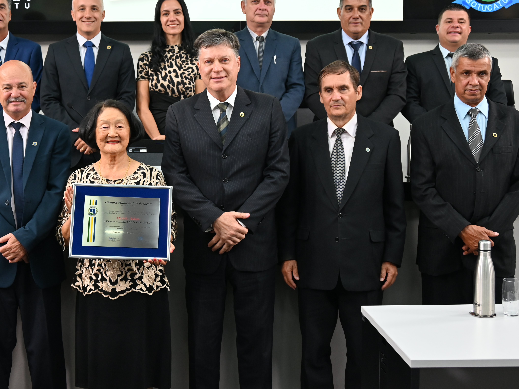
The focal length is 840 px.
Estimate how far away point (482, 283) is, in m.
2.89
